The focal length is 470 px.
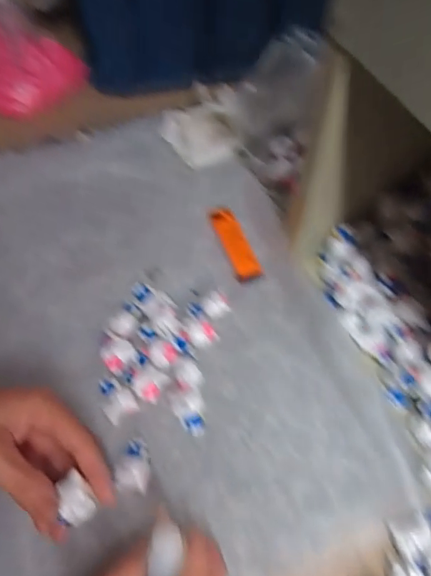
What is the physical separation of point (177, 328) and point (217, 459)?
4.33 inches

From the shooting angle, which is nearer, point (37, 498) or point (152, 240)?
point (37, 498)

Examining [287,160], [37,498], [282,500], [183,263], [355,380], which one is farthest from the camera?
[287,160]

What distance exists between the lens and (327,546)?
1.035ft

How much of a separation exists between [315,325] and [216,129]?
240 mm

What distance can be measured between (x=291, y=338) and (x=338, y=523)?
0.483 feet

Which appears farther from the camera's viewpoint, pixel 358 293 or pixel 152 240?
pixel 152 240

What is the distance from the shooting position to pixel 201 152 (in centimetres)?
49.7

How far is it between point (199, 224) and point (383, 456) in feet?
0.850

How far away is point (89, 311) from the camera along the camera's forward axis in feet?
1.317

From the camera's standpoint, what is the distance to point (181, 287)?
0.423 metres

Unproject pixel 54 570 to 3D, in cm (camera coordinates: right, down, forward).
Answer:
(-10.5, 18.4, 30.5)

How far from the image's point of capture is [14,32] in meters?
0.508

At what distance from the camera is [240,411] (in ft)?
1.208

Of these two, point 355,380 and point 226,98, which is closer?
point 355,380

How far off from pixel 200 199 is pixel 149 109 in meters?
0.151

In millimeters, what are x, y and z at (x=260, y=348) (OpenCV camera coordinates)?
(39, 51, 398)

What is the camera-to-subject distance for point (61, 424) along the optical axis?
0.297m

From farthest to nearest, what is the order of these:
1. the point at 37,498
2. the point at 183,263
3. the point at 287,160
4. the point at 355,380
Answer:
1. the point at 287,160
2. the point at 183,263
3. the point at 355,380
4. the point at 37,498

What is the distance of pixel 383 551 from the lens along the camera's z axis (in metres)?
0.308

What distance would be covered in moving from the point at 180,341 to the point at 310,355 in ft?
0.358

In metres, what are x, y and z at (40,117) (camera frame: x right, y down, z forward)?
(-0.187, -0.183, 0.521)

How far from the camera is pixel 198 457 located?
0.347 m
